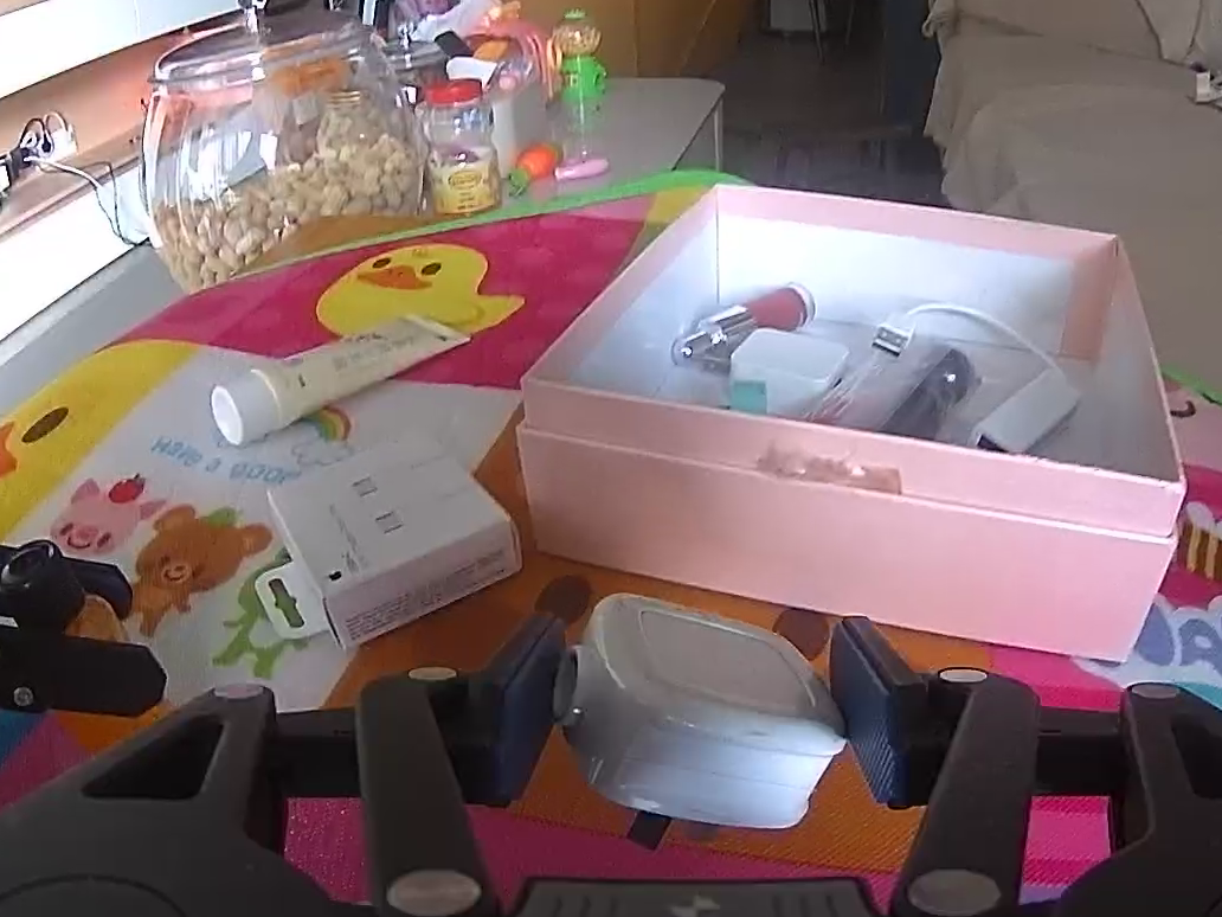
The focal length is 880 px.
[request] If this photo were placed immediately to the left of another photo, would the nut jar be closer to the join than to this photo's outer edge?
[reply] no
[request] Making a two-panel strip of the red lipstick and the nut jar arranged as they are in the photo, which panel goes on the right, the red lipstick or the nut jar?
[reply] the red lipstick
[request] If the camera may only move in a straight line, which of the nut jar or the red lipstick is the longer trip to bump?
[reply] the nut jar
